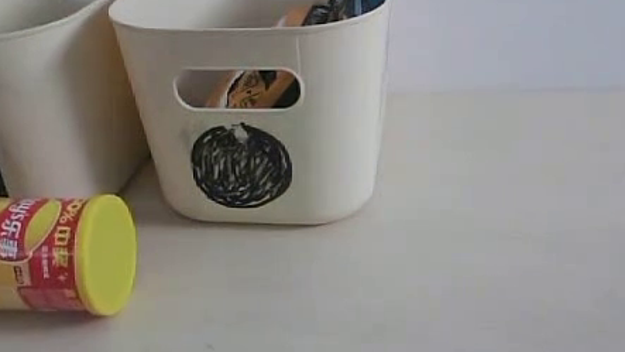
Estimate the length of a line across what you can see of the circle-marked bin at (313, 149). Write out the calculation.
Physical size ≈ 16.1 cm
Edge pixels: (131, 80), (384, 80)
Size in pixels = 384 − 131 = 253 px
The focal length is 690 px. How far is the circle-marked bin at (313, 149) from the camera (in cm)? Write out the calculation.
Depth = focal length × physical size ÷ size in pixels = 690 × 16.1 ÷ 253 = 43.9 cm
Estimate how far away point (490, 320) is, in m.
0.396
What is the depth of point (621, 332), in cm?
38.1
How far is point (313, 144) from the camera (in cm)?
44.2
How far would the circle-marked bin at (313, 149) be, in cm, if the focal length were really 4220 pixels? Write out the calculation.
Depth = focal length × physical size ÷ size in pixels = 4220 × 16.1 ÷ 253 = 268.5 cm
